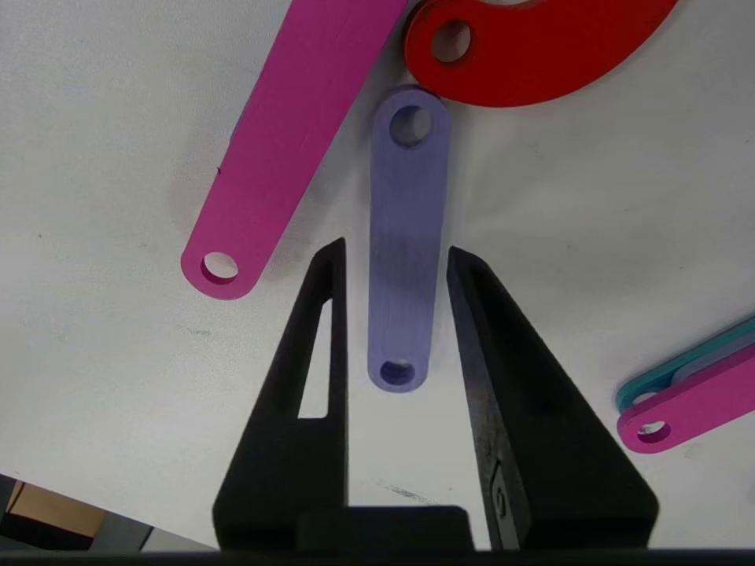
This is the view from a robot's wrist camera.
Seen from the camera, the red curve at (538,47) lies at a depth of 0.104 metres.
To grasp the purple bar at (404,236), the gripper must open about 0.018 metres.
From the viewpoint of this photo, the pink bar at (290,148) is 0.113 metres away.
